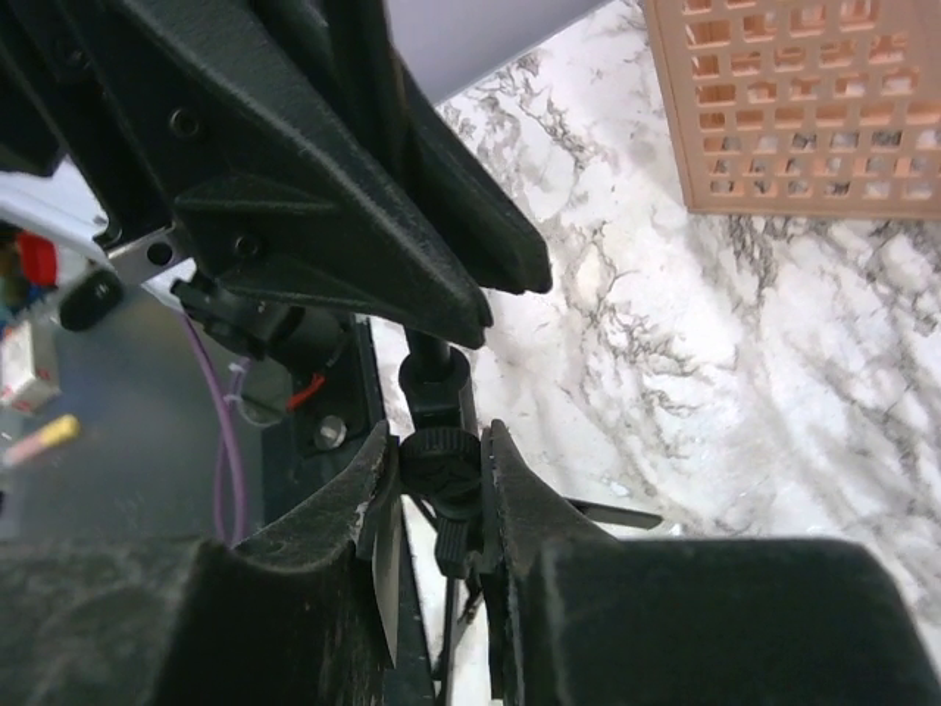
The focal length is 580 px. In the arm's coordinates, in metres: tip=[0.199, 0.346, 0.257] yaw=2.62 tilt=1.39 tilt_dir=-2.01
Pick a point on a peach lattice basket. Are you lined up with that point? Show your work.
Peach lattice basket: at (804, 103)
Spot straight below the gripper: (452, 432)
Error right in the picture ≈ 0.143 m
Error up in the picture ≈ 0.213 m
Picture right, in the arm's axes = (cos(yaw), sin(yaw)) = (cos(2.62), sin(2.62)) = (-0.867, 0.498)
Picture up, in the arm's axes = (-sin(yaw), cos(yaw)) = (-0.498, -0.867)
Move = error right × picture right + error up × picture up = 0.143 × (-0.867, 0.498) + 0.213 × (-0.498, -0.867) = (-0.230, -0.113) m
Target = tip + move = (0.199, 0.346) + (-0.230, -0.113) = (-0.031, 0.233) m
Length of the move = √((-0.230)² + (-0.113)²) = 0.256 m
Lined up (within 0.02 m)? 0.256 ≥ 0.02, so no
